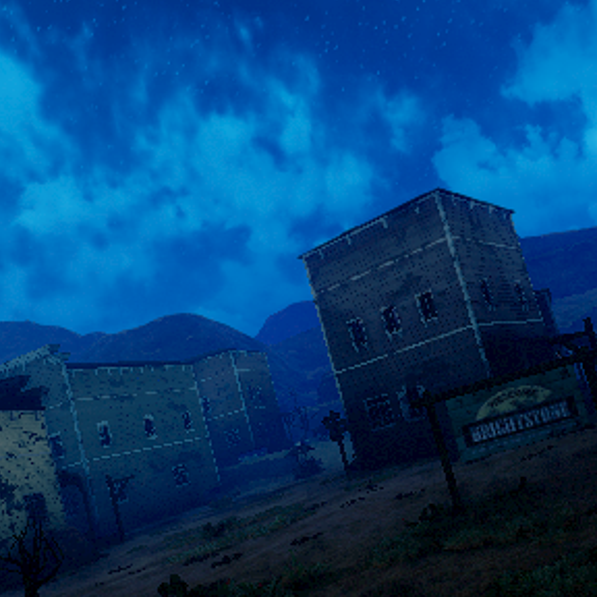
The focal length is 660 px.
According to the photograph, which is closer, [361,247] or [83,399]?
[361,247]

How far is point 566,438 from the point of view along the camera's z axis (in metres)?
16.8

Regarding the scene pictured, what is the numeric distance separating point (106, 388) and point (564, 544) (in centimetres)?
4416

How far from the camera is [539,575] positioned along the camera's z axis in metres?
5.78

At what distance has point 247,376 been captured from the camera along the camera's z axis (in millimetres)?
70209

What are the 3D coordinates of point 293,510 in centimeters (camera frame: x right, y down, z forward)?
(-3, 707, 2181)

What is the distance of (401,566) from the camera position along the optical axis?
8.73 m

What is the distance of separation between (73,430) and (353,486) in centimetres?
2716

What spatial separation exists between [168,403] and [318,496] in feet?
96.1

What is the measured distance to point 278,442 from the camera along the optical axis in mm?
68846

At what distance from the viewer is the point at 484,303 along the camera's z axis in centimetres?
2867

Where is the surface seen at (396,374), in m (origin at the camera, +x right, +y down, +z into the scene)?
(4.70, 3.56, 30.02)

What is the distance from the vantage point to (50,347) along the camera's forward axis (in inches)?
1830

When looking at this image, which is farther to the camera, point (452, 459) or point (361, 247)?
point (361, 247)

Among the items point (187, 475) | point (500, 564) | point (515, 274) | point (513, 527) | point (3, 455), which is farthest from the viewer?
point (187, 475)

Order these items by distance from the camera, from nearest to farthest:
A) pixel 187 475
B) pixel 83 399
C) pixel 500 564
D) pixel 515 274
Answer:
pixel 500 564 < pixel 515 274 < pixel 83 399 < pixel 187 475

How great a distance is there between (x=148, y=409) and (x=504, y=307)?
29854 mm

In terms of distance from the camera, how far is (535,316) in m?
32.9

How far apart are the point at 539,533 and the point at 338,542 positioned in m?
5.45

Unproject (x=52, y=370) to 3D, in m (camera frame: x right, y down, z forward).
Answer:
(-15.43, 4.92, 46.60)

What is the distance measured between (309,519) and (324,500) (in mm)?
4765

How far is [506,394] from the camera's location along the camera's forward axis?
36.6 feet

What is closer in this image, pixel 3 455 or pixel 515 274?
pixel 3 455
